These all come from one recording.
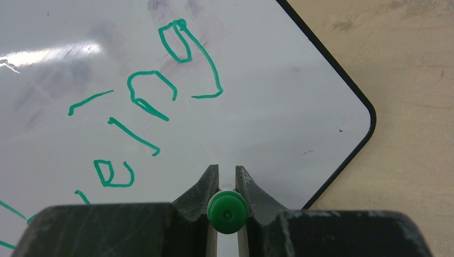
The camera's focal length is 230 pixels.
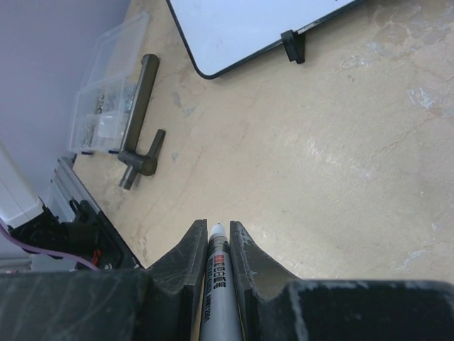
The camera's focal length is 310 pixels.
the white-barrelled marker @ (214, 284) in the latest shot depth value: 9.6 centimeters
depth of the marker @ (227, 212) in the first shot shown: 8.1 centimeters
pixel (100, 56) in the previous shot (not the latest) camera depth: 14.2 centimeters
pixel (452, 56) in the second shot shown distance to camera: 25.3 centimeters
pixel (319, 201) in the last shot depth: 30.9 centimeters
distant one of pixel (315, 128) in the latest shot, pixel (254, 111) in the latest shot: pixel (254, 111) in the latest shot
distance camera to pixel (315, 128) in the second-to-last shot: 18.0 centimeters
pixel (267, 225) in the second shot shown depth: 34.6 centimeters
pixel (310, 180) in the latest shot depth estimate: 32.0 centimeters
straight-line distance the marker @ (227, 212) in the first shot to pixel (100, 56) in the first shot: 12.5 centimeters
